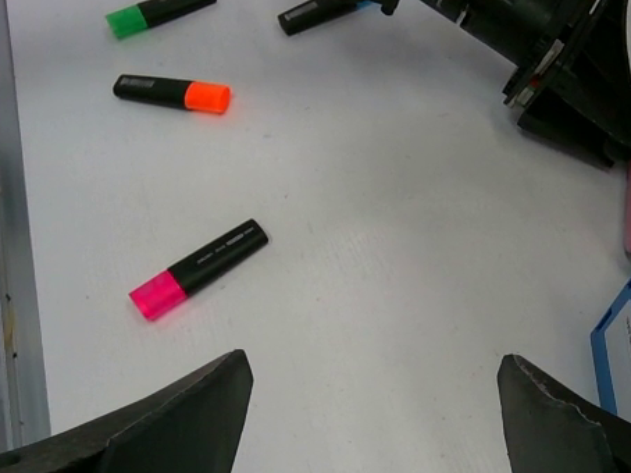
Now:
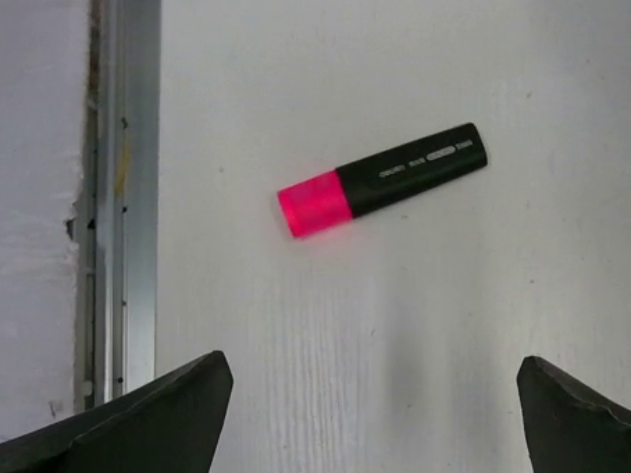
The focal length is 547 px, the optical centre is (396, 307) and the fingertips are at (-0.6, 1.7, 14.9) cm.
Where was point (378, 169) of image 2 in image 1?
[195, 259]
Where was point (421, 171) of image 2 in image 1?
[225, 253]
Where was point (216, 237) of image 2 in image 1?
[89, 342]
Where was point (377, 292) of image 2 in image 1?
[215, 340]
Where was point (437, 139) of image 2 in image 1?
[230, 233]
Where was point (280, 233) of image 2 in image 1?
[136, 322]
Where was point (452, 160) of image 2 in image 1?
[244, 241]
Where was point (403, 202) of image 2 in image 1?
[219, 278]
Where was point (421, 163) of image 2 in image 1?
[223, 248]
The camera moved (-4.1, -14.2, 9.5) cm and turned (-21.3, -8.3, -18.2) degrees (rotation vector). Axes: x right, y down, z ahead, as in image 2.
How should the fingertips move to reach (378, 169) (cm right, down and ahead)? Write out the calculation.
In image 1: (195, 259)
Lens distortion: small
With the camera's turn undone = (195, 259) rotated by (21.3, 8.3, 18.2) degrees = (322, -10)
Parallax in y = -10 - 169 = -179 px
Pixels from centre = -10 - 307 = -317 px
Depth = (focal length * move down - pixels from centre * move ahead) / parallax = (547 * (-14.2) - (-317) * 9.5) / (-179) = (-7767.4 - (-3011.5)) / (-179) = -4755.9 / (-179) = 26.6 cm
Right of the camera = (x - centre x) * depth / focal length = (378 - 396) * 26.6 / 547 = -0.9 cm
Down from the camera = (y - centre y) * depth / focal length = (169 - 307) * 26.6 / 547 = -6.7 cm
From the fingertips = (right, down, depth) - fingertips = (-0.9, -6.7, 26.6) - (-0.6, 1.7, 14.9) = (-0.3, -8.4, 11.7) cm
Would the fingertips close on that exact spot? no
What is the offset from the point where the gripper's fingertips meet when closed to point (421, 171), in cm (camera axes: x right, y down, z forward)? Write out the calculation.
In image 1: (225, 253)
Lens distortion: small
With the camera's turn undone = (225, 253) rotated by (21.3, 8.3, 18.2) degrees = (354, -8)
Parallax in y = -8 - 171 = -179 px
Pixels from centre = -8 - 307 = -315 px
Depth = (focal length * move down - pixels from centre * move ahead) / parallax = (547 * (-14.2) - (-315) * 9.5) / (-179) = (-7767.4 - (-2992.5)) / (-179) = -4774.9 / (-179) = 26.7 cm
Right of the camera = (x - centre x) * depth / focal length = (421 - 396) * 26.7 / 547 = 1.2 cm
Down from the camera = (y - centre y) * depth / focal length = (171 - 307) * 26.7 / 547 = -6.6 cm
From the fingertips = (right, down, depth) - fingertips = (1.2, -6.6, 26.7) - (-0.6, 1.7, 14.9) = (1.8, -8.3, 11.8) cm
Would the fingertips close on that exact spot? no
